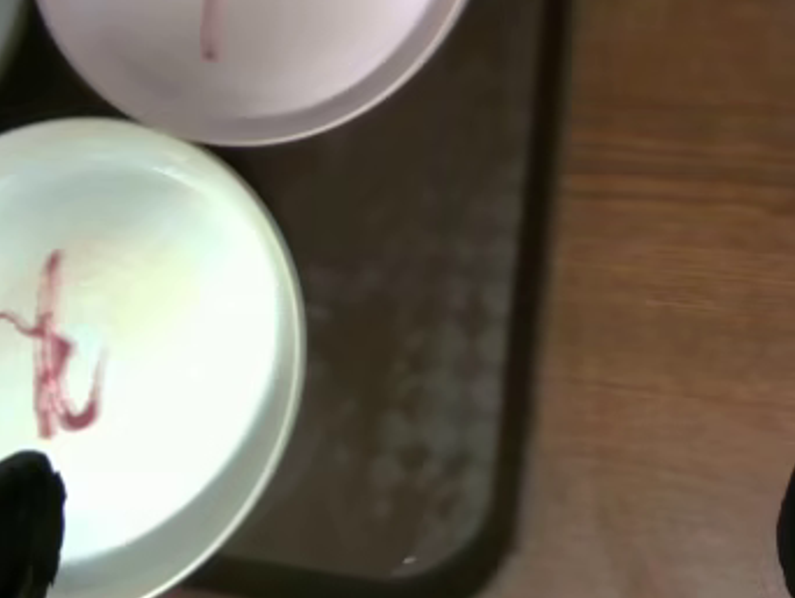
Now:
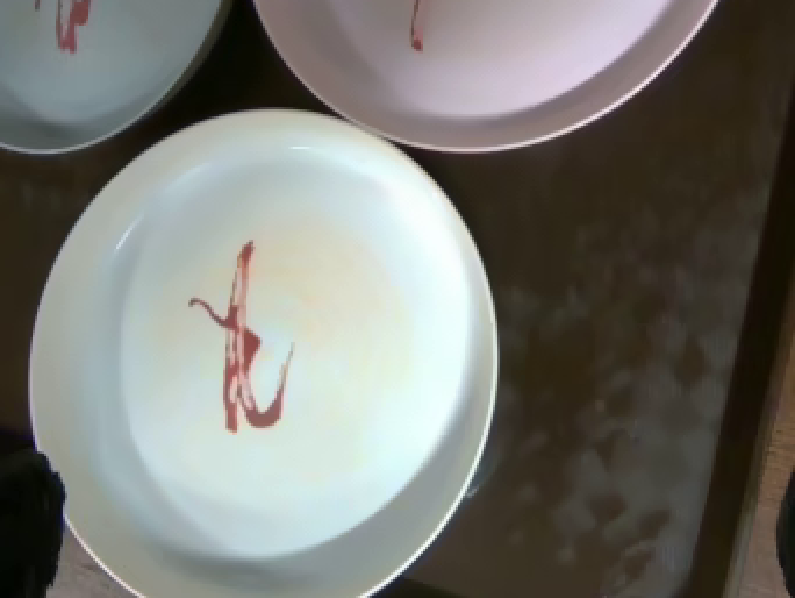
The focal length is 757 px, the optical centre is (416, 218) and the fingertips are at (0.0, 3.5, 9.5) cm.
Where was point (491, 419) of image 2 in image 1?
[300, 396]
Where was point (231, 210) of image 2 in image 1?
[33, 221]
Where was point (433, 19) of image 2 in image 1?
[224, 31]
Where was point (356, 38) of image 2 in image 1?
[152, 51]
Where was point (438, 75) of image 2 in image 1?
[232, 80]
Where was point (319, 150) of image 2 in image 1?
[119, 156]
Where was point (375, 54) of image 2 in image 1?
[171, 65]
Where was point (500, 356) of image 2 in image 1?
[306, 334]
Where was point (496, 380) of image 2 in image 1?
[303, 357]
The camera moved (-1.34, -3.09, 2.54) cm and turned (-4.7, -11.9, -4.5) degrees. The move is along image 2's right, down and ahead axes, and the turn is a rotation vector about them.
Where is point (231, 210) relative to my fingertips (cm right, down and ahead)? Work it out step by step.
Match in image 1: (33, 221)
Lens distortion: small
Without the rotation = (33, 221) rotated by (4.7, 11.9, 4.5) degrees = (216, 139)
Parallax in y = 139 - 210 = -71 px
Pixels from centre = 139 - 218 = -79 px
Depth = (focal length × move down - pixels from centre × move ahead) / parallax = (757 × (-3.09) - (-79) × 2.54) / (-71) = (-2339.13 - (-200.66)) / (-71) = -2138.47 / (-71) = 30.1 cm
Right of the camera = (x - centre x) × depth / focal length = (231 - 416) × 30.1 / 757 = -7.4 cm
Down from the camera = (y - centre y) × depth / focal length = (210 - 218) × 30.1 / 757 = -0.3 cm
Offset = (right, down, depth) - fingertips = (-7.4, -0.3, 30.1) - (0.0, 3.5, 9.5) = (-7.4, -3.8, 20.6) cm
Between the fingers? no
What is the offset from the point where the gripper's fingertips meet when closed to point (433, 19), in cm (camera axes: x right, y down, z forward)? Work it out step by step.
Match in image 1: (224, 31)
Lens distortion: small
Without the rotation = (224, 31) rotated by (4.7, 11.9, 4.5) degrees = (400, -39)
Parallax in y = -39 - 19 = -58 px
Pixels from centre = -39 - 218 = -257 px
Depth = (focal length × move down - pixels from centre × move ahead) / parallax = (757 × (-3.09) - (-257) × 2.54) / (-58) = (-2339.13 - (-652.78)) / (-58) = -1686.35 / (-58) = 29.1 cm
Right of the camera = (x - centre x) × depth / focal length = (433 - 416) × 29.1 / 757 = 0.7 cm
Down from the camera = (y - centre y) × depth / focal length = (19 - 218) × 29.1 / 757 = -7.6 cm
Offset = (right, down, depth) - fingertips = (0.7, -7.6, 29.1) - (0.0, 3.5, 9.5) = (0.7, -11.1, 19.6) cm
Between the fingers? no
